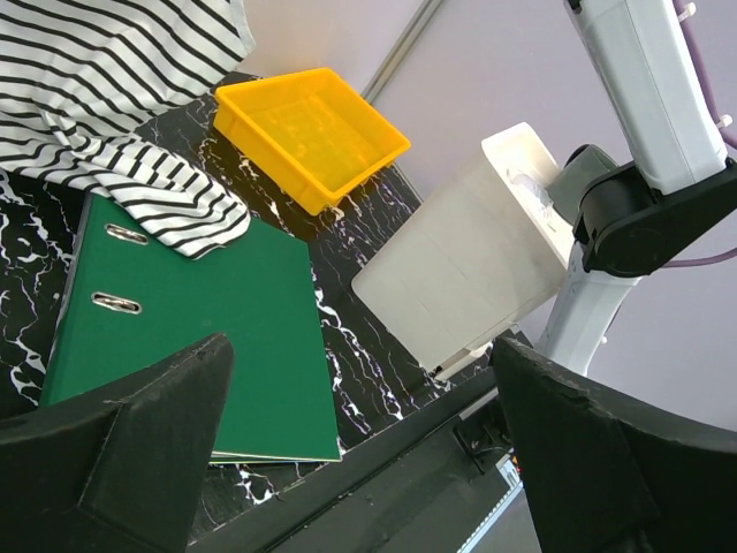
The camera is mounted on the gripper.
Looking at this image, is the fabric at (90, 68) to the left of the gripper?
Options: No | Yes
Yes
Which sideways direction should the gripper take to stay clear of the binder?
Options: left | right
right
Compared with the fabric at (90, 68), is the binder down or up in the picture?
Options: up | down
down
